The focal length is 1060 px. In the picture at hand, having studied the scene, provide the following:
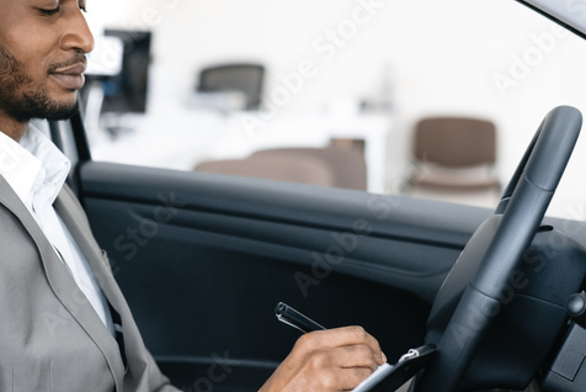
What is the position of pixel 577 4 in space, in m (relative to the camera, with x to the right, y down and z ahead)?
(0.37, -0.25, 1.42)

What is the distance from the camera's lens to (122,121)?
4.86m

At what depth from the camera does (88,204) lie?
2.24 meters

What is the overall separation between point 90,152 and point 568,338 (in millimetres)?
1318

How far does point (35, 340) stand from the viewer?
1.18 meters

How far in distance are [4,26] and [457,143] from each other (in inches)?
207

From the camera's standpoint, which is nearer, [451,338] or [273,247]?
[451,338]

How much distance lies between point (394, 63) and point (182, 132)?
1.95 metres

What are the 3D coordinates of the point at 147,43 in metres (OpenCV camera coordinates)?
(-0.66, -0.69, 4.81)

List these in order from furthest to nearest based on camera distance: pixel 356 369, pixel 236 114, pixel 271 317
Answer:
1. pixel 236 114
2. pixel 271 317
3. pixel 356 369

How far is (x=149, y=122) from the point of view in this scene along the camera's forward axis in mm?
5291

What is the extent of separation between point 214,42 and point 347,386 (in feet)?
20.3

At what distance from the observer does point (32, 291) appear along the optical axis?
1.21m

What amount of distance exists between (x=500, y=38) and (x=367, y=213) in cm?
510

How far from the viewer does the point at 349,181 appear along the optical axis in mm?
2575

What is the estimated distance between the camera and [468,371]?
1.35m

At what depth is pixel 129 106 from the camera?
494 centimetres

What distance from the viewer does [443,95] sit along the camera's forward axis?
6943mm

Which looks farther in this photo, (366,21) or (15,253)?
(366,21)

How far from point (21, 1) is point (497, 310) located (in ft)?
2.33

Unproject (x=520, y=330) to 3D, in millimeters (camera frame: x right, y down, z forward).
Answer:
(282, 169, 1333)

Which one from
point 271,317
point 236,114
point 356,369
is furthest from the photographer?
point 236,114

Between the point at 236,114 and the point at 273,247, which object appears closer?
the point at 273,247
